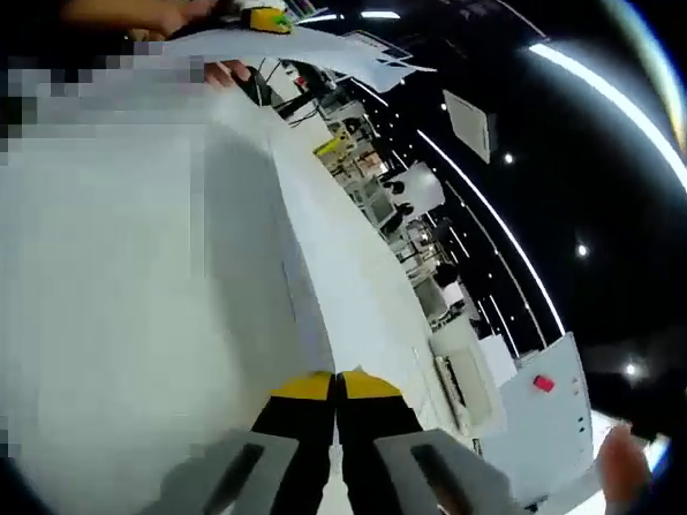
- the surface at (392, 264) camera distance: 81.2cm
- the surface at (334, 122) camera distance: 227.1cm
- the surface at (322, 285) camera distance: 22.9cm
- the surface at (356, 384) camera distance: 9.4cm
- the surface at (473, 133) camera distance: 276.8cm
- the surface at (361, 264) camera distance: 40.9cm
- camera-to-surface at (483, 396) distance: 55.3cm
